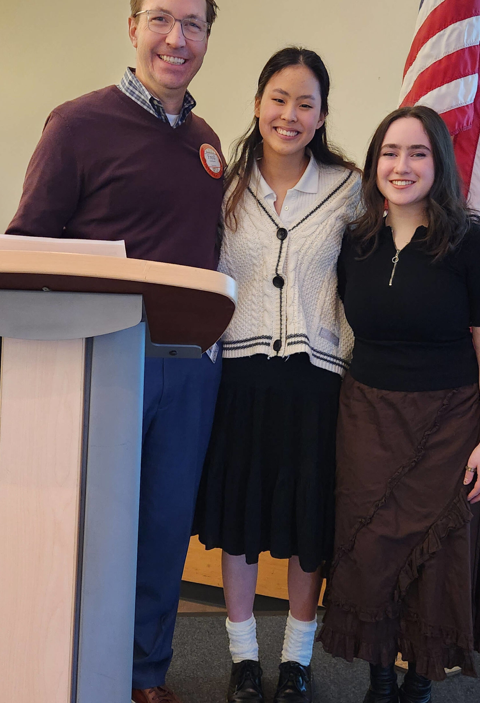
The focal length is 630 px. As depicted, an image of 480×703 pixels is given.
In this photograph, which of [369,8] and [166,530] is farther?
[369,8]

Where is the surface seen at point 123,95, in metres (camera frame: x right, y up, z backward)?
(-0.27, 0.59, -1.47)

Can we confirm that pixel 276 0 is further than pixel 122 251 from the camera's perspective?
Yes

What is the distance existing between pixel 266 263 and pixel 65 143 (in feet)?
1.73

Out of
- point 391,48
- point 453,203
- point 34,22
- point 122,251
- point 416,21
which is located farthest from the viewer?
point 34,22

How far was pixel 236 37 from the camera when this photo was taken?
2973 mm

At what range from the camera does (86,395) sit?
71 centimetres

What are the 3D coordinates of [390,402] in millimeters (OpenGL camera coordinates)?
(346, -116, -1452)

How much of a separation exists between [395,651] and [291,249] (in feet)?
3.19

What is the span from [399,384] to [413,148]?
21.7 inches

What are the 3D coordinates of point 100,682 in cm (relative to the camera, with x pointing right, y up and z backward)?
(-16, -37, -71)

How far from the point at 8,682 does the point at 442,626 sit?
3.34 feet

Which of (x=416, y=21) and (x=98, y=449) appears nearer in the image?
(x=98, y=449)

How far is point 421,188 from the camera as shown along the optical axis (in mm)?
1467

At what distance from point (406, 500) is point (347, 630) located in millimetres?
330

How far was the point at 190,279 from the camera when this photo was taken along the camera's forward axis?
2.07 feet

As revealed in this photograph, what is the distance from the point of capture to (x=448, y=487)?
1.43 meters

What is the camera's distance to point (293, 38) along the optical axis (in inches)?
112

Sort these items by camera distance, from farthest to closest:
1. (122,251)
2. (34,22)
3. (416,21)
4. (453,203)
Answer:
(34,22) → (416,21) → (453,203) → (122,251)

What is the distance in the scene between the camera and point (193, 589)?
2607mm

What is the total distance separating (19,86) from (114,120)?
2.44 metres

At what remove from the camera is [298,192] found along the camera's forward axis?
1598 millimetres

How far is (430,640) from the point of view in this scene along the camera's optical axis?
1.39 meters
